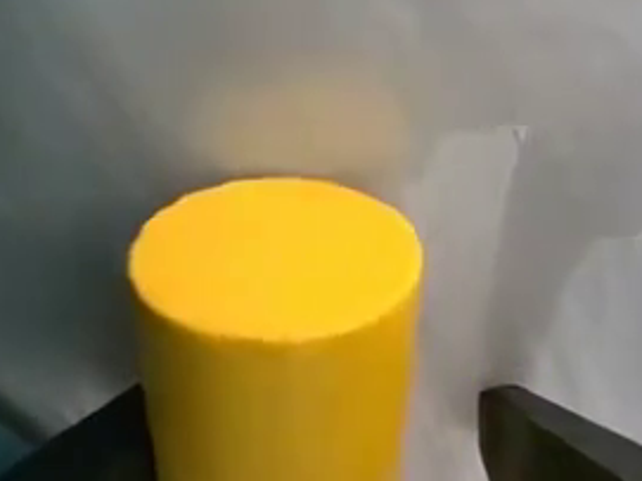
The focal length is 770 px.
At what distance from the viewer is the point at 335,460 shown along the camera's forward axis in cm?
7.7

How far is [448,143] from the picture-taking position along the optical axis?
0.313 ft

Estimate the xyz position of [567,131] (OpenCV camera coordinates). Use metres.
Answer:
(0.028, -0.013, 0.094)

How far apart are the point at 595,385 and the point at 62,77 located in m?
0.086

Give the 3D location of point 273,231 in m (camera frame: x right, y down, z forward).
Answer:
(-0.005, -0.001, 0.083)

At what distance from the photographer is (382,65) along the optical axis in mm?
90

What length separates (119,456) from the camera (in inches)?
3.13

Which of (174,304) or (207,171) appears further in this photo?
(207,171)

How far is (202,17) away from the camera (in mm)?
88

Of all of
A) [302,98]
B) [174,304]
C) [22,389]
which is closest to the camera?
[174,304]

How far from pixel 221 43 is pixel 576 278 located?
5.5 centimetres

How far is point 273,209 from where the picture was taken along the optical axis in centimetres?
8.7

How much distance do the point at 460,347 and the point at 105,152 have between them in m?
0.057

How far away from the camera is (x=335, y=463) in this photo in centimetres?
7.7

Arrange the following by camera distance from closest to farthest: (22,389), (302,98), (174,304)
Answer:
(174,304) < (302,98) < (22,389)

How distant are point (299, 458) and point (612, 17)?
0.056 m

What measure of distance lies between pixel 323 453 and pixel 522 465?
3.8 centimetres

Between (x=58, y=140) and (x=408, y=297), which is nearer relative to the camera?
(x=408, y=297)

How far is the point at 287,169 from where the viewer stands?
9.8 cm

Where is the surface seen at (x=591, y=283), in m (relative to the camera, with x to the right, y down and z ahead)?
(0.036, 0.006, 0.106)

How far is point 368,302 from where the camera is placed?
73 mm

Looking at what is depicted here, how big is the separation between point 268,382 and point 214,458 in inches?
0.49

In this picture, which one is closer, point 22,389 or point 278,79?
point 278,79
